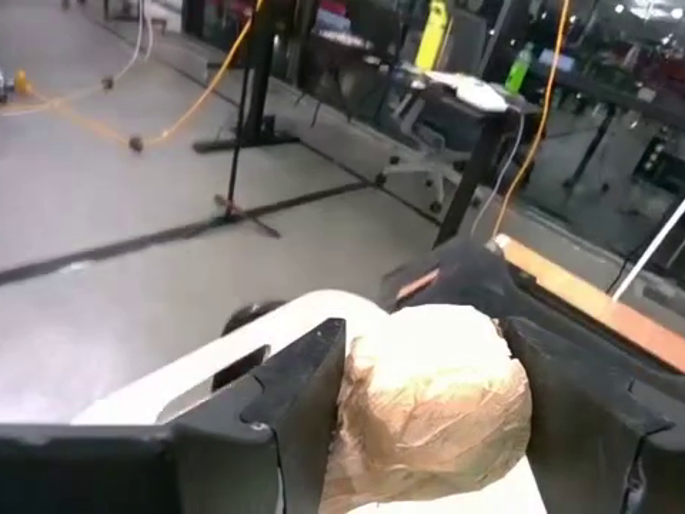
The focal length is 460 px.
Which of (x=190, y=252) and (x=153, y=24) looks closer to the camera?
(x=190, y=252)

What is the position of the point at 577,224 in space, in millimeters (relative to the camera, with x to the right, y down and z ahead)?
(1491, -204, 2831)

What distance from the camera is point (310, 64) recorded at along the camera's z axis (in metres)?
3.509

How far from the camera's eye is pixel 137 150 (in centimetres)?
227.1

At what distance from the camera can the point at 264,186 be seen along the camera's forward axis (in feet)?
7.482

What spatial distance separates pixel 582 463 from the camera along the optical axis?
0.065 meters

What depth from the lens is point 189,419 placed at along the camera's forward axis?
65mm

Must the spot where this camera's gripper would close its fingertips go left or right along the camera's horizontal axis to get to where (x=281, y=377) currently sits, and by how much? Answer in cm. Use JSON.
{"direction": "left", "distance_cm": 2.7}

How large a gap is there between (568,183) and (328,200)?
1801mm

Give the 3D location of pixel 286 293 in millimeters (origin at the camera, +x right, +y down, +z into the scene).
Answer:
(-196, 129, 1655)

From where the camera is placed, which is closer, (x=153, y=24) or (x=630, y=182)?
(x=630, y=182)

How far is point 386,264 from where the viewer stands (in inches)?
77.38

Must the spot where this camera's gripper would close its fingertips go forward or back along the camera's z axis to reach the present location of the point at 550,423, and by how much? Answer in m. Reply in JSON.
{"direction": "back", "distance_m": 0.033}

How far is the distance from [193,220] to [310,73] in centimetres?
208.8

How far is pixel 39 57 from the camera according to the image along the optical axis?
2923 mm

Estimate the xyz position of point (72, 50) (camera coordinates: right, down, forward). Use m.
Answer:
(-1.781, -1.363, 3.165)

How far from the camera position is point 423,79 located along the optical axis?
5.396 ft

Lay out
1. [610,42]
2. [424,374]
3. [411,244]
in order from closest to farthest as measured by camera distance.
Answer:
[424,374]
[411,244]
[610,42]

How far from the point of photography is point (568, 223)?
9.360 feet

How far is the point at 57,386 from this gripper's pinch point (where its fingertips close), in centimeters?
131.9

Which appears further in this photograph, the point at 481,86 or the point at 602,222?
the point at 602,222

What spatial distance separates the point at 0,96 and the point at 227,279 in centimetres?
163.0

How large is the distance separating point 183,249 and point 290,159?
3.499 ft

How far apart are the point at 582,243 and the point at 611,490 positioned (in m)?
2.989

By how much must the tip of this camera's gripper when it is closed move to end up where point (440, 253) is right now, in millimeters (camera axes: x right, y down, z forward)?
(46, -22, 189)

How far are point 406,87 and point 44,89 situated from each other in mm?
2081

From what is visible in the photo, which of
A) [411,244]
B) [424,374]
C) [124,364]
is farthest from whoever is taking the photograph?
[411,244]
